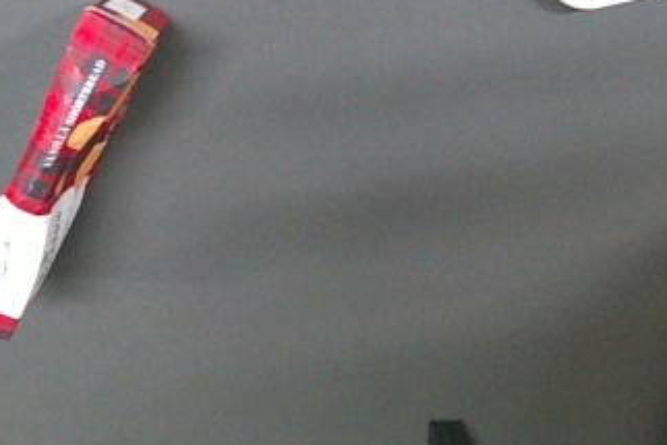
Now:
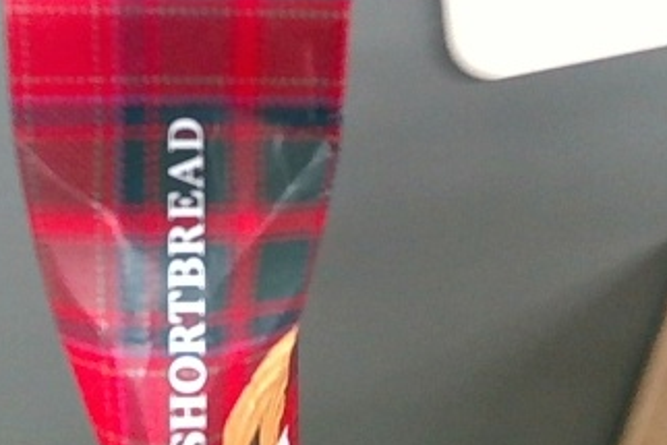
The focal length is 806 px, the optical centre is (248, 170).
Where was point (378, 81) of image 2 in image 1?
[463, 14]
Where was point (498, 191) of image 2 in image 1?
[582, 126]
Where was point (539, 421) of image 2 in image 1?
[617, 358]
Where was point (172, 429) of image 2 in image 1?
moved
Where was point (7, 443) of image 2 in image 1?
[94, 371]
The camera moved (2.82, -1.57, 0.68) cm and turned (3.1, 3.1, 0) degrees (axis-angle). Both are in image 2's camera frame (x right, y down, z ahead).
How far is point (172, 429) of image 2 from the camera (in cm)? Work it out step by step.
Match in image 1: it moved, so can't triangulate
Estimated depth ≈ 10.7 cm
